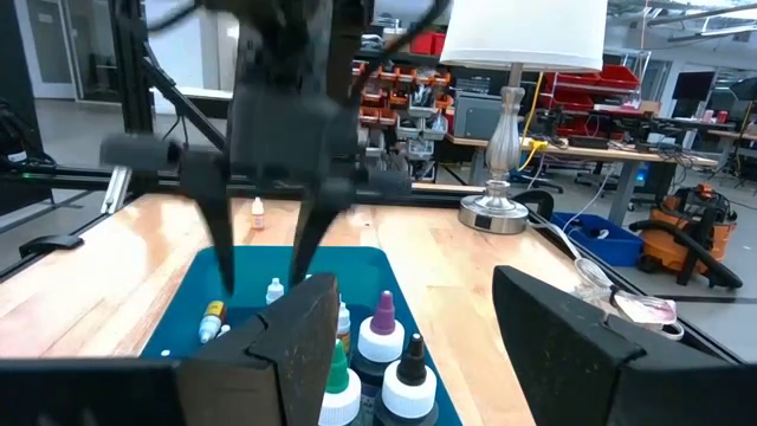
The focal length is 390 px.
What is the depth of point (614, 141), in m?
2.668
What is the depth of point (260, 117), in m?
0.187
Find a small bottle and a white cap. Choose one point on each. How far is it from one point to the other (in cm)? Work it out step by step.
Small bottle: at (214, 315), depth ≈ 35.8 cm
White cap: at (408, 400), depth ≈ 18.8 cm
Gap across the image ≈ 16.8 cm
Depth gap = 35.8 - 18.8 = 17.0 cm
Straight-line distance = √(gap across the image² + depth gap²) = √(16.8² + 17.0²) = 23.9 cm
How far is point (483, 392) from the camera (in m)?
0.321
